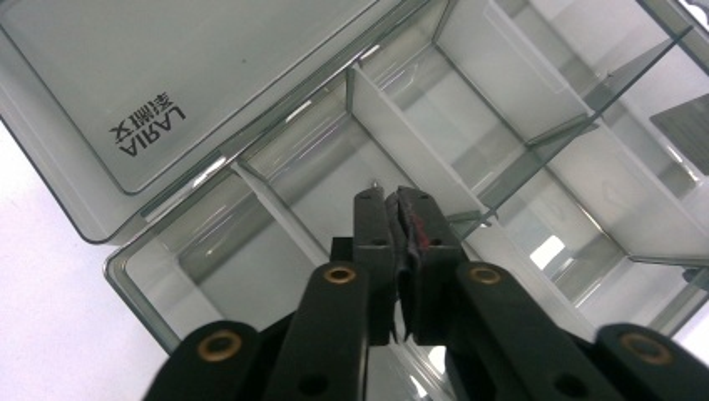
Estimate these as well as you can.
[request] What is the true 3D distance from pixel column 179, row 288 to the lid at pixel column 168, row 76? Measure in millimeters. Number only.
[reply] 89
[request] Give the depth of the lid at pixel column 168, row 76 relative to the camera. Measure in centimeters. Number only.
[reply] 15.3
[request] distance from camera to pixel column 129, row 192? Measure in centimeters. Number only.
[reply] 12.8
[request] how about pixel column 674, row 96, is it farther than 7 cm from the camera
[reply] Yes
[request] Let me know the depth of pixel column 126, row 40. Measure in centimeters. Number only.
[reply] 15.3
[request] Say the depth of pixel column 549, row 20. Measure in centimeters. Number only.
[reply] 16.4
